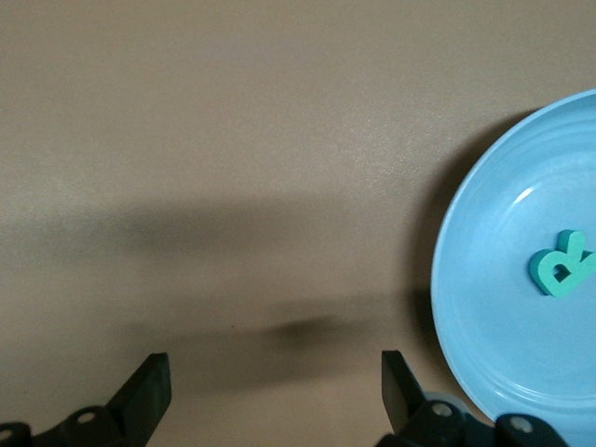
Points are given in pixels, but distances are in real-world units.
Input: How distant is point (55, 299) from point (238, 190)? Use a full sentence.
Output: The distance from point (238, 190) to point (55, 299) is 12.3 centimeters.
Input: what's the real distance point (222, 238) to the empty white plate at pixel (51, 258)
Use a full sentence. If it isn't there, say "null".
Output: null
